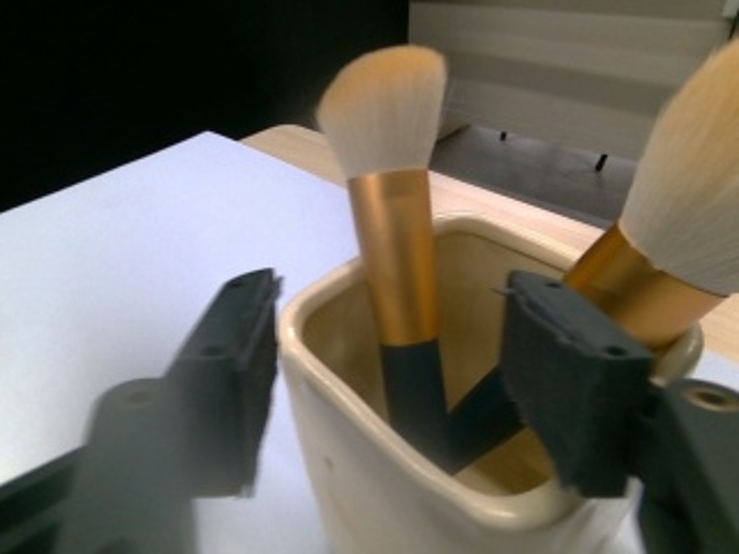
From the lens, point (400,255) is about 0.130 m away.
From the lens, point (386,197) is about 0.129 m away.
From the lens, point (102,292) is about 0.321 m away.
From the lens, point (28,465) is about 0.222 m away.
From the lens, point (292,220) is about 0.374 m away.
